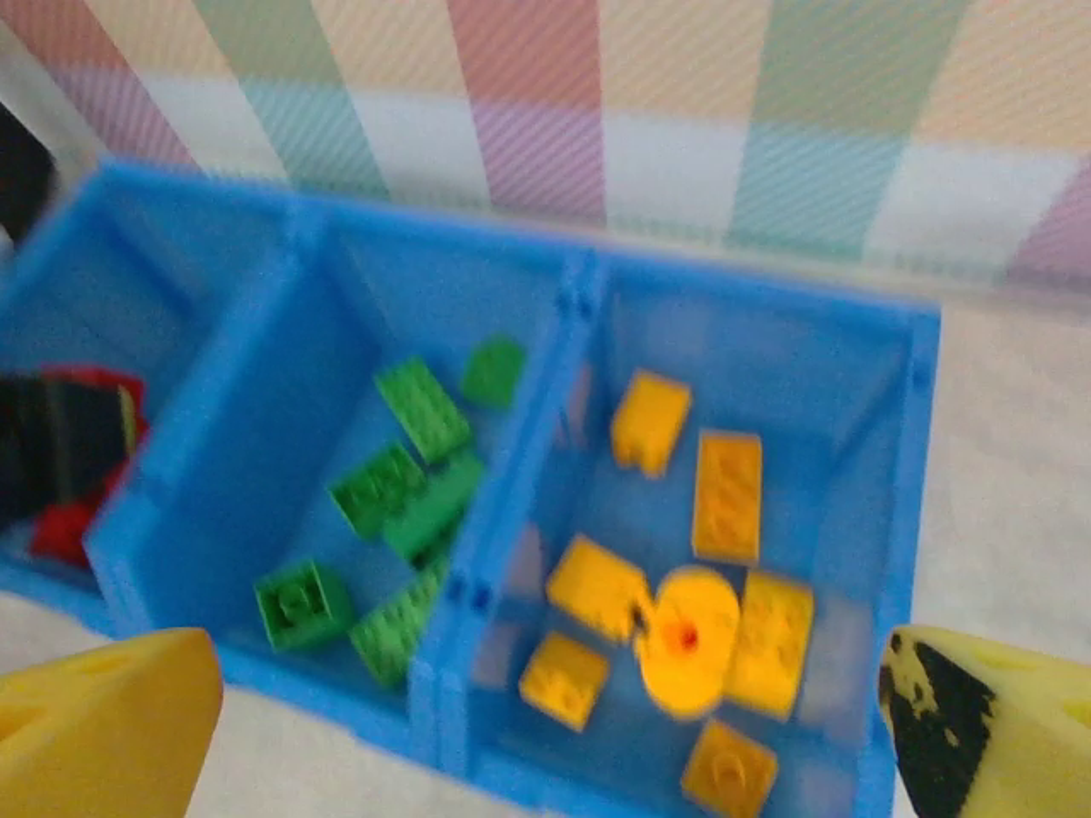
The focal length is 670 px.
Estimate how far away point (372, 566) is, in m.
0.373
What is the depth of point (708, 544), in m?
0.342
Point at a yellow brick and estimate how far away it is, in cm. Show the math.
Pixel: (566, 673)
Edges: (530, 663), (597, 697)
Size in pixels = √((597 − 530)² + (697 − 663)²) = 75 px
True size ≈ 3.5 cm
Distance = focal length × true size / size in pixels = 670 × 3.5 / 75 = 31.3 cm
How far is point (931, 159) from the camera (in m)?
0.377
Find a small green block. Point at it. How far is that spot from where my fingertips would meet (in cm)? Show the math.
Where the fingertips would meet: at (548, 663), depth ≈ 9.3 cm
Small green block: at (304, 604), depth ≈ 33.0 cm
Forward = object depth − fingertip depth = 33.0 − 9.3 = 23.7 cm
Right of the fingertips ≈ -11.7 cm
Down from the fingertips ≈ 6.0 cm
Total distance = √(forward² + right² + down²) = √(23.7² + (-11.7)² + 6.0²) = 27.1 cm
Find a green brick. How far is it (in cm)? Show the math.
Pixel: (377, 489)
Edges: (346, 517), (415, 464)
Size in pixels = √((415 − 346)² + (517 − 464)²) = 87 px
True size ≈ 4.8 cm
Distance = focal length × true size / size in pixels = 670 × 4.8 / 87 = 37.0 cm
